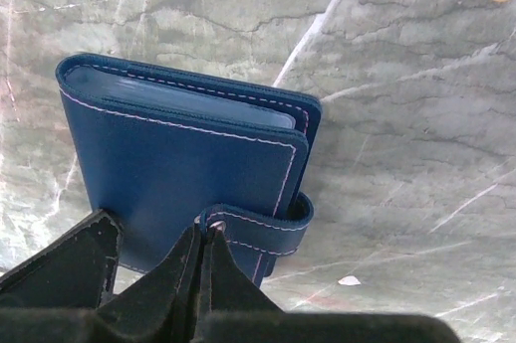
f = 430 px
Question: Fingertips: closer than 5 centimetres to the card holder located at (185,165)? Answer in JSON.
Answer: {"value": true}

